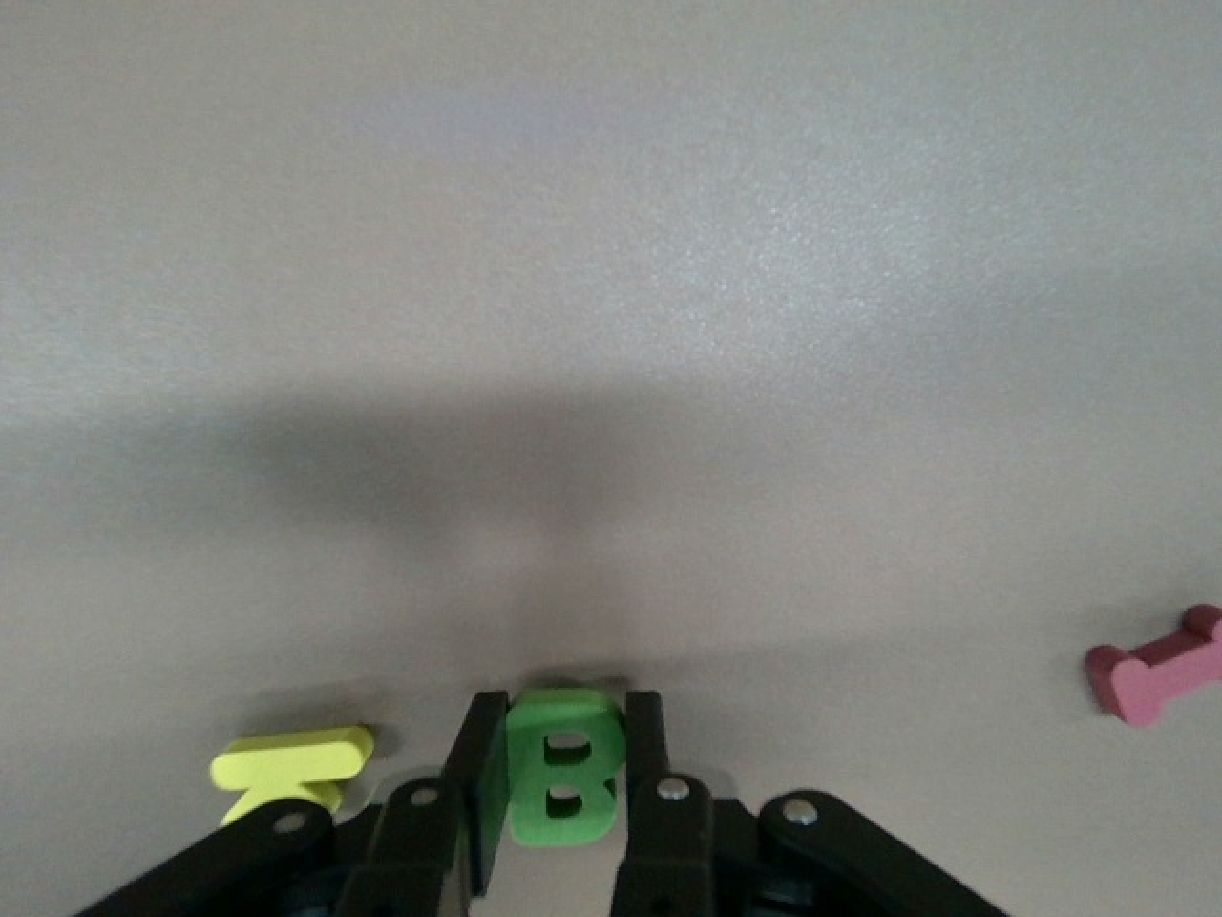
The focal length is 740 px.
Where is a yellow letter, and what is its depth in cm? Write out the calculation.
Location: (289, 763)
Endpoints: (215, 785), (373, 736)
Span in pixels = √((373 − 215)² + (785 − 736)²) = 165 px
True span ≈ 3.6 cm
Depth = focal length × true span ÷ span in pixels = 740 × 3.6 ÷ 165 = 16.1 cm
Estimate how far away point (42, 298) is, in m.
0.154
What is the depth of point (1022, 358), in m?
0.158
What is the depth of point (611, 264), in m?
0.154
